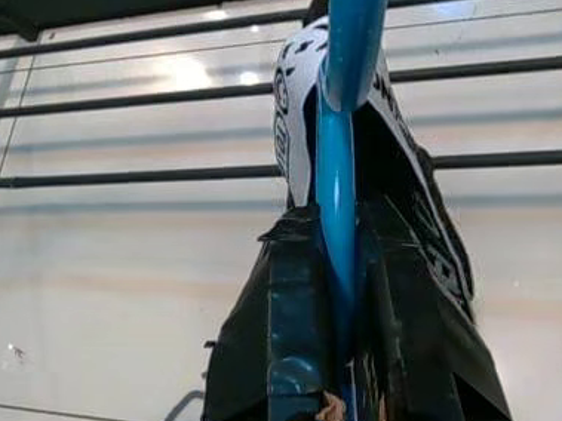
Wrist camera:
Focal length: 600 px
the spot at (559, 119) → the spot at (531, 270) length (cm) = 19.4
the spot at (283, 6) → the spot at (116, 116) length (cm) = 31.7
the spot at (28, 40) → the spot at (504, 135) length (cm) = 82.4
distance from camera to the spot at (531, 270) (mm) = 682
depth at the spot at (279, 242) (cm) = 8.3
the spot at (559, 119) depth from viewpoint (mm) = 731
